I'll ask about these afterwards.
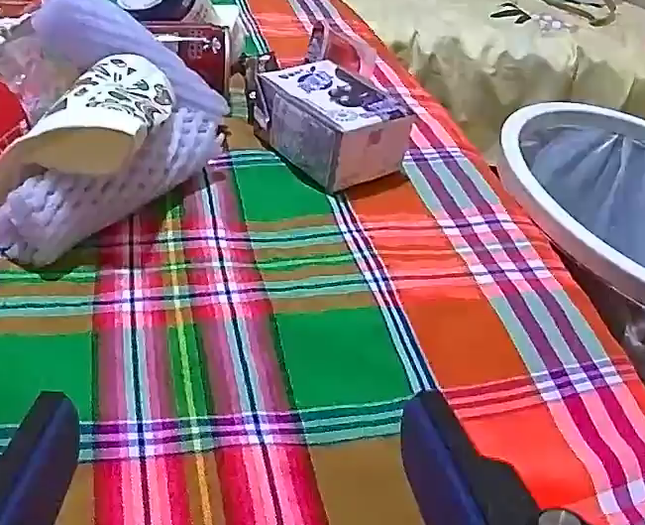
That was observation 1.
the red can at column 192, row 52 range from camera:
0.316 m
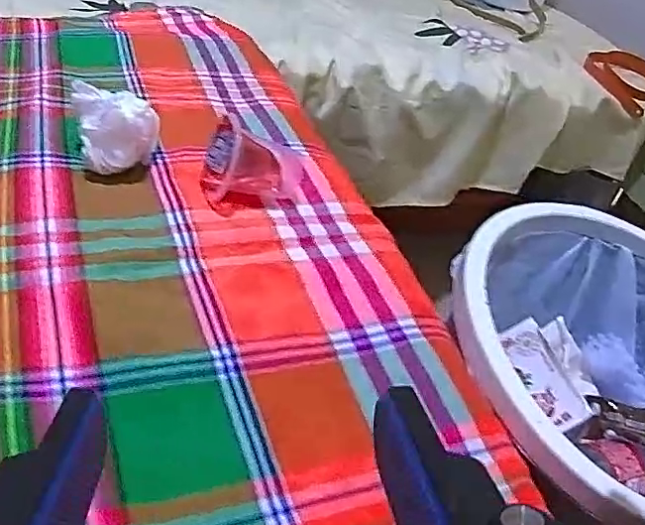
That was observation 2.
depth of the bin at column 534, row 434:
0.239 m
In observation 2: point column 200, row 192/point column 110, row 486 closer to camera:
Point column 110, row 486
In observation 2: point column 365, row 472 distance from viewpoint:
0.209 m
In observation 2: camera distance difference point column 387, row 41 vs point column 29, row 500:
0.685 m
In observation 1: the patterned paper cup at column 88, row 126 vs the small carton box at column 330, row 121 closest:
The patterned paper cup
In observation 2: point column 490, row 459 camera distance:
0.226 m
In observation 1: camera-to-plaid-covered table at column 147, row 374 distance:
0.197 m
